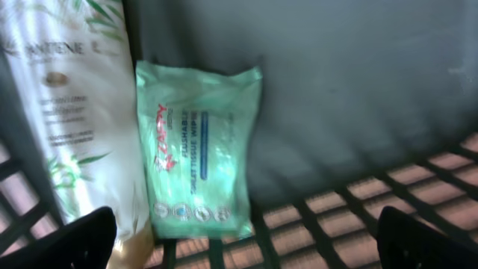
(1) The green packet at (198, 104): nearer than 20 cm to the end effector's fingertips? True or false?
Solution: true
